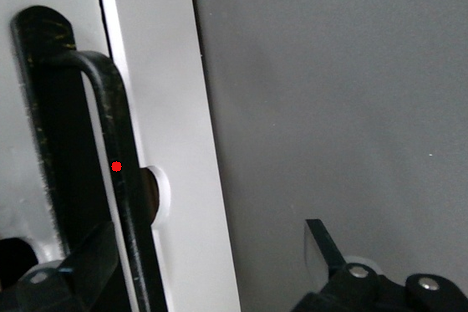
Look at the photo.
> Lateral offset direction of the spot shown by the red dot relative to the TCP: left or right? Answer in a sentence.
The spot shown by the red dot lies to the gripper's left.
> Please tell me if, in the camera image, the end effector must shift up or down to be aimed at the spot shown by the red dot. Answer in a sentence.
To point straight at the spot shown by the red dot, the robot's hand shifts in its camera picture up.
